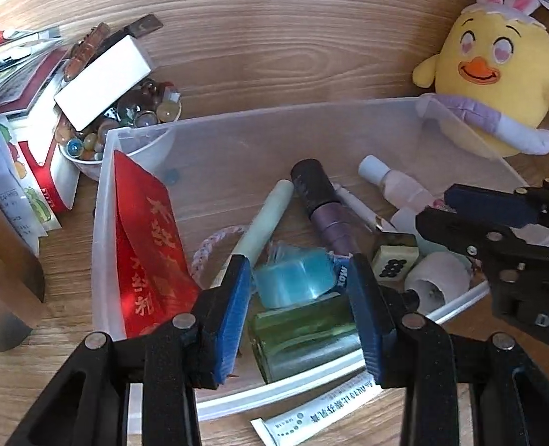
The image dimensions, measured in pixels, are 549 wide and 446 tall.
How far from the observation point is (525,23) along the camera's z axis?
18.0 cm

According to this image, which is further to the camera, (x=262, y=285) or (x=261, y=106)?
(x=261, y=106)

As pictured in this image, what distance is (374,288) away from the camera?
3.72 inches

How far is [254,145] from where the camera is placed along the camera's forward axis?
0.207 m

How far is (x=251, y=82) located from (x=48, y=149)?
0.674 feet

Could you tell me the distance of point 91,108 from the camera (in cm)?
18.2

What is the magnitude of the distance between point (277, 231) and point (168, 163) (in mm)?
90

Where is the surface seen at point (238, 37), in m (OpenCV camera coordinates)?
(-0.037, -0.172, 0.247)

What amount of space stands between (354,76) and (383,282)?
245 millimetres

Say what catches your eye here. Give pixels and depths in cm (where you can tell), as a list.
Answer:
- clear plastic bin (252, 123)
- yellow chick plush (496, 83): 21.6 cm
- blue tape roll (292, 278): 15.0 cm

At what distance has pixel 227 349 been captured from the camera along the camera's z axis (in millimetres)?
83

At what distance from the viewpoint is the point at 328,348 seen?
13.3cm

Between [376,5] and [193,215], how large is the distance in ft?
0.917

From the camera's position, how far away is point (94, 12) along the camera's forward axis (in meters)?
0.184

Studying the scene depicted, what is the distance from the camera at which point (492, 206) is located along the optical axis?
5.47 inches

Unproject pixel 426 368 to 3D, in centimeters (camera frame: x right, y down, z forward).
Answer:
(3.3, 3.4, 5.8)

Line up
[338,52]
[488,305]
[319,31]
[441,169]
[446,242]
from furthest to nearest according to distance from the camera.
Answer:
[338,52] → [319,31] → [441,169] → [488,305] → [446,242]

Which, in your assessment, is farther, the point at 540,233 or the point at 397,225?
the point at 397,225
